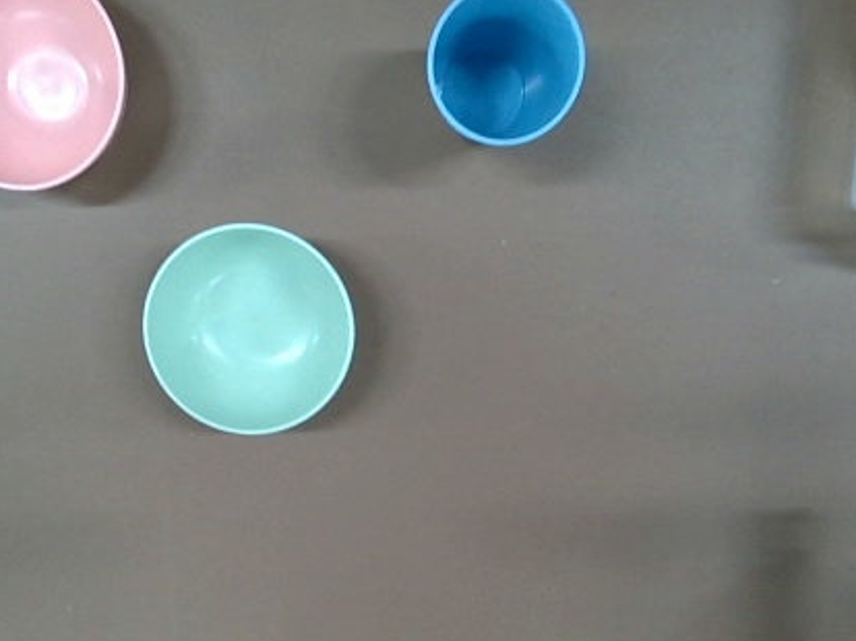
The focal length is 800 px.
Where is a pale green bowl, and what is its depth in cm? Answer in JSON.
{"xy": [251, 329], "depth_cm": 56.0}
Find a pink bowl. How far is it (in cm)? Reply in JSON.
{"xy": [11, 69], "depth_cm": 51.6}
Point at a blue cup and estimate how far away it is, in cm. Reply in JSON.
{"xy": [507, 60], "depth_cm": 50.8}
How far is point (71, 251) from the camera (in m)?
0.554
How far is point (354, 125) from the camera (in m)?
0.530
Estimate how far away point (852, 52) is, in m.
0.511
